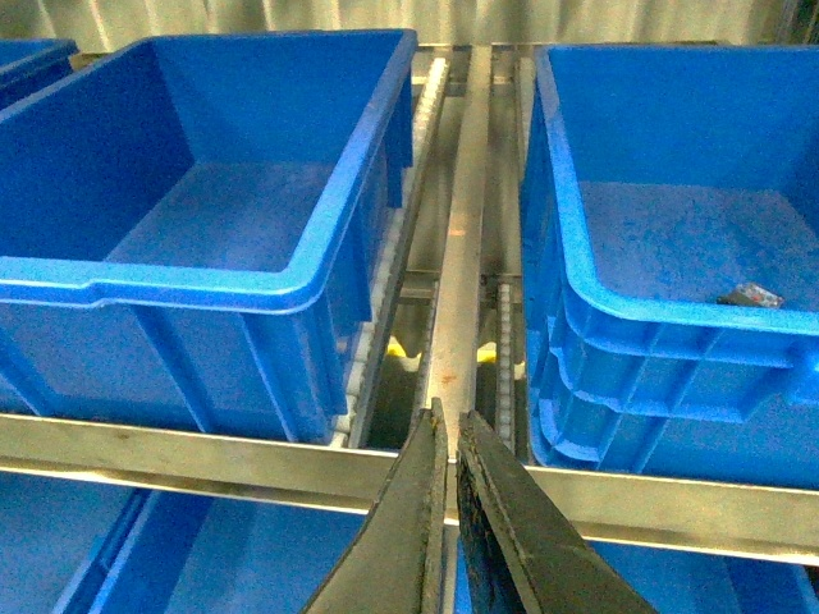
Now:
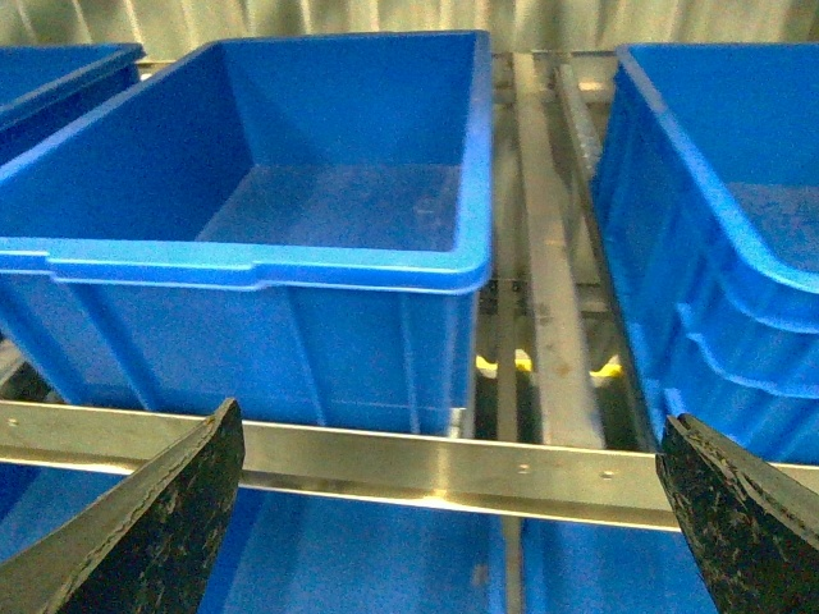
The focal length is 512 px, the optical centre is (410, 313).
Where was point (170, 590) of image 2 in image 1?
on the gripper
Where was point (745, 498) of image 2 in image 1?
on the gripper
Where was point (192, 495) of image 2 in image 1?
on the gripper
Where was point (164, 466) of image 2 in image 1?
on the gripper
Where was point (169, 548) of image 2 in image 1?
on the gripper
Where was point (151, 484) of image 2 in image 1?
on the gripper
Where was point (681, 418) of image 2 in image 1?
on the gripper
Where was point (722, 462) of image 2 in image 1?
on the gripper
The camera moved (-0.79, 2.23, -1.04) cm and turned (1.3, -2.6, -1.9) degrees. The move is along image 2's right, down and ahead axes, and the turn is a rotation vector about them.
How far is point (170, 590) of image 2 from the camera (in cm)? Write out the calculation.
Match in image 1: it moves with the camera, so can't triangulate
Depth by eye ≈ 7.7 cm
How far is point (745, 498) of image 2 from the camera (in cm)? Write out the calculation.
Match in image 1: it moves with the camera, so can't triangulate
Depth by eye ≈ 7.7 cm
